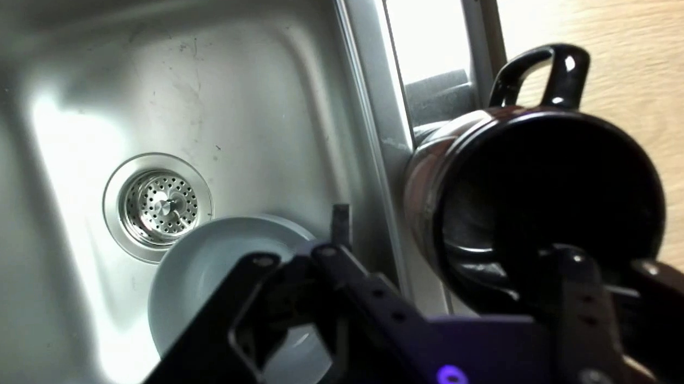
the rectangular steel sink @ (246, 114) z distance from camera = 0.40 m
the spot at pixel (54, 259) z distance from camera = 0.42 m
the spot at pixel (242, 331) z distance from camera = 0.09 m
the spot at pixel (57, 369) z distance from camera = 0.44 m
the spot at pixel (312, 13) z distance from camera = 0.38 m
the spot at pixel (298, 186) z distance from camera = 0.40 m
